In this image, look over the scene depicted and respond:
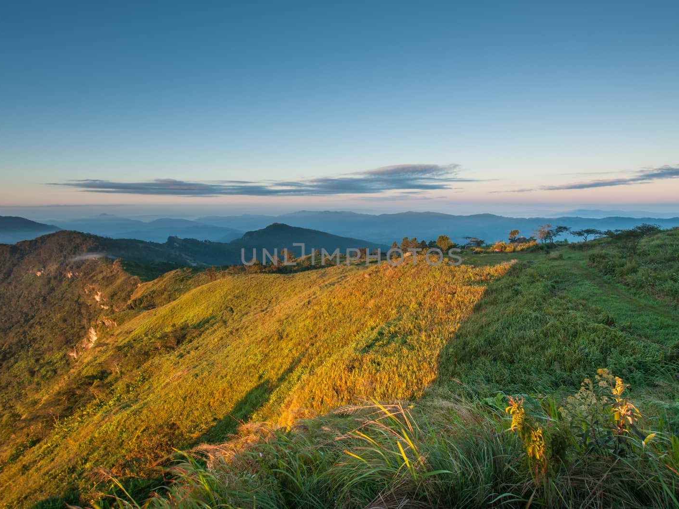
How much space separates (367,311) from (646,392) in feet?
32.8

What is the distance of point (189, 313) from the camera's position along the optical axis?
91.7ft

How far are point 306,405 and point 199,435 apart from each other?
442cm

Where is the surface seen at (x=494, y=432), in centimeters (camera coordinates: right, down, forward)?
(132, 152, 259)

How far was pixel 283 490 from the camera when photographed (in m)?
2.52

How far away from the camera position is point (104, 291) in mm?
70629

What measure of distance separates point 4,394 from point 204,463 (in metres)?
56.6

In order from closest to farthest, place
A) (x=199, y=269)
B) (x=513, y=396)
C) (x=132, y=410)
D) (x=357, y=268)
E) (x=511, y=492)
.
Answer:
1. (x=511, y=492)
2. (x=513, y=396)
3. (x=132, y=410)
4. (x=357, y=268)
5. (x=199, y=269)

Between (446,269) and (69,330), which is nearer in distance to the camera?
(446,269)

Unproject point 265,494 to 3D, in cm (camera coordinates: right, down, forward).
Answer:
(-55, 181, 235)

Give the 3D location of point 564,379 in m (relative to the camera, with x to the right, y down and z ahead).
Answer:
(3.76, 2.10, 5.05)

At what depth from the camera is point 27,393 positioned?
39.2 meters

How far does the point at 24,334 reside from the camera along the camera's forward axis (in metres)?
65.4

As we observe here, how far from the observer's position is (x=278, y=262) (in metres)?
49.7

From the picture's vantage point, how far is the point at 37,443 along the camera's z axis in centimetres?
1524

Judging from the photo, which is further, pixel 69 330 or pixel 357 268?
pixel 69 330

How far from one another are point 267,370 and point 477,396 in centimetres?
839

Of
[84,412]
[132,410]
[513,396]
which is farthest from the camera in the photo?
[84,412]

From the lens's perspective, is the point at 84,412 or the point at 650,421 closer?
the point at 650,421

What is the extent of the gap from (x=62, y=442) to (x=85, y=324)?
6448 centimetres

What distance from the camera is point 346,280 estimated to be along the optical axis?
2111 centimetres

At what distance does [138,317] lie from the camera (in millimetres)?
36424

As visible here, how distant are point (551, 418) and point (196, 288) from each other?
3627cm
